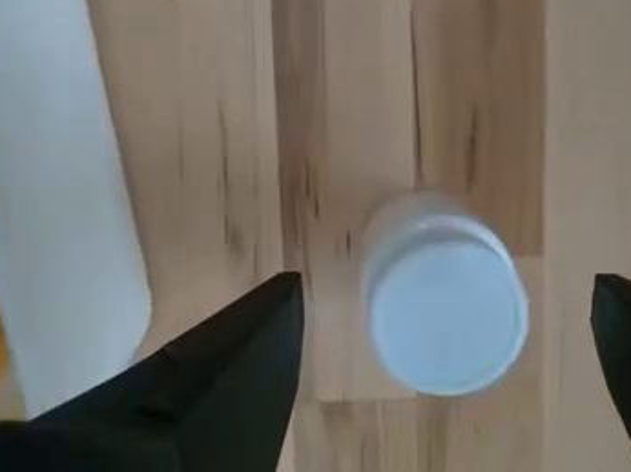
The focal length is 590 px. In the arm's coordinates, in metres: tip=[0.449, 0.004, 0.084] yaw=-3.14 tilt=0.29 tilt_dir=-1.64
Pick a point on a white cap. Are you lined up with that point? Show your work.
White cap: pixel (445, 290)
Where the gripper would land: (447, 277)
Offset right in the picture ≈ 0.000 m
Offset up in the picture ≈ -0.003 m
Picture right, in the arm's axes = (cos(yaw), sin(yaw)) = (cos(-3.14), sin(-3.14)) = (-1.000, -0.002)
Picture up, in the arm's axes = (-sin(yaw), cos(yaw)) = (0.002, -1.000)
Move = offset right × picture right + offset up × picture up = 0.000 × (-1.000, -0.002) + (-0.003) × (0.002, -1.000) = (0.000, 0.003) m
New position = tip + move = (0.449, 0.004) + (0.000, 0.003) = (0.449, 0.007) m
Length of the move = √(0.000² + 0.003²) = 0.003 m
Lined up (within 0.02 m)? 0.003 < 0.02, so yes
